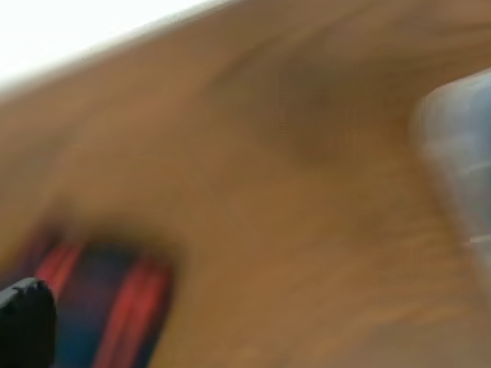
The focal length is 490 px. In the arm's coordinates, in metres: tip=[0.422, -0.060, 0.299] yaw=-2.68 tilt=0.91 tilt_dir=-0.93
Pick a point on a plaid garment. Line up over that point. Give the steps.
Plaid garment: at (109, 280)
Where the gripper would land: (370, 340)
Gap right in the image ≈ -0.210 m
Gap up in the image ≈ 0.045 m
Image right, in the arm's axes = (cos(yaw), sin(yaw)) = (cos(-2.68), sin(-2.68)) = (-0.895, -0.445)
Image up, in the arm's axes = (-sin(yaw), cos(yaw)) = (0.445, -0.895)
Move = gap right × image right + gap up × image up = -0.210 × (-0.895, -0.445) + 0.045 × (0.445, -0.895) = (0.208, 0.053) m
Target = tip + move = (0.422, -0.060) + (0.208, 0.053) = (0.630, -0.007) m
Distance to move = √(0.208² + 0.053²) = 0.215 m
Already lined up (within 0.02 m)? 0.215 ≥ 0.02, so no
